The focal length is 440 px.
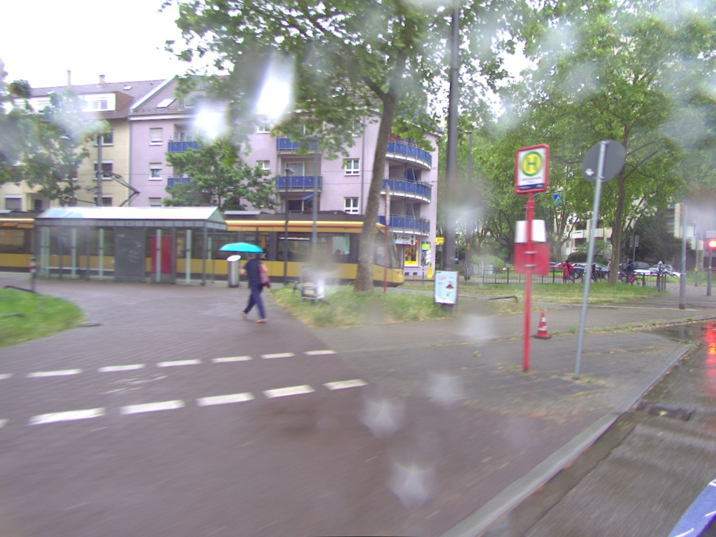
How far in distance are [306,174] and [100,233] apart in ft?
58.6

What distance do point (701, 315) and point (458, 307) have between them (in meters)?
6.87

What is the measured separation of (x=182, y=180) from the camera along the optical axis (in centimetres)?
3527

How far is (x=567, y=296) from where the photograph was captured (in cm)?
1780

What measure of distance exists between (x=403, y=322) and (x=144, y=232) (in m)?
13.0

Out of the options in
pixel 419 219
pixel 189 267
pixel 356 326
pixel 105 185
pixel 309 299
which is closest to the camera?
pixel 356 326

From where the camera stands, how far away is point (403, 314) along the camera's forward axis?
36.3 feet

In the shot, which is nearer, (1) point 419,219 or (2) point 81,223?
(2) point 81,223

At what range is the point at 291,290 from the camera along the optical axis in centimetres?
1378

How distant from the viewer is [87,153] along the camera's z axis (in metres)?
36.0

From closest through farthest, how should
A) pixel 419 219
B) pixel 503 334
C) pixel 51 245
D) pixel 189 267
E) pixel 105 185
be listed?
1. pixel 503 334
2. pixel 189 267
3. pixel 51 245
4. pixel 419 219
5. pixel 105 185

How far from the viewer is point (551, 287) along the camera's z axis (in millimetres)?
22519

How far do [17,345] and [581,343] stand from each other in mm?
9551

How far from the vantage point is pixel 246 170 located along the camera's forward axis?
30.1 metres

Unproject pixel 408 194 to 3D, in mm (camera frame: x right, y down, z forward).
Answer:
(3987, -5521, 34384)

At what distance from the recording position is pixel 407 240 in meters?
35.3

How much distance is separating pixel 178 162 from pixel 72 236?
12427mm

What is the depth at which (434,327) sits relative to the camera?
31.7 ft

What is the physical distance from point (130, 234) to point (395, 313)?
12.9 m

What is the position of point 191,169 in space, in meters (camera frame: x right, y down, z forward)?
(-11.08, -6.36, 29.75)

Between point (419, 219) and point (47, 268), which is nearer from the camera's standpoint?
point (47, 268)

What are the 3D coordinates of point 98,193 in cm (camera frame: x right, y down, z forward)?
(-1999, -555, 3469)
